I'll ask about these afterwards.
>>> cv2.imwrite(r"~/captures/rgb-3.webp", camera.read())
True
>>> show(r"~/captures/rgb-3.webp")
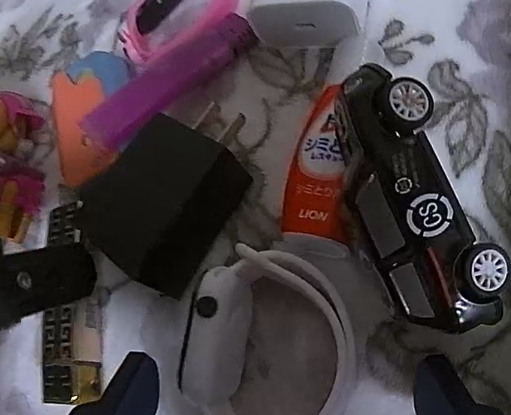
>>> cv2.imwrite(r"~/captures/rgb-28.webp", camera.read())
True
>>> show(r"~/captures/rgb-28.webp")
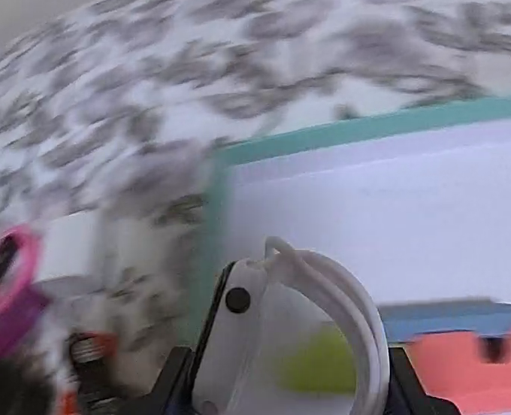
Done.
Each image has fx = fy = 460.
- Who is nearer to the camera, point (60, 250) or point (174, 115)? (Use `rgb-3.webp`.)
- point (60, 250)
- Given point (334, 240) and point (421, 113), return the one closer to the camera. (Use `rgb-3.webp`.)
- point (421, 113)
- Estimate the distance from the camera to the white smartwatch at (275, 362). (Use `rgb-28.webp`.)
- 0.196 m
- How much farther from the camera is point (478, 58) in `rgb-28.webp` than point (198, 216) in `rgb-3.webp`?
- 0.099 m
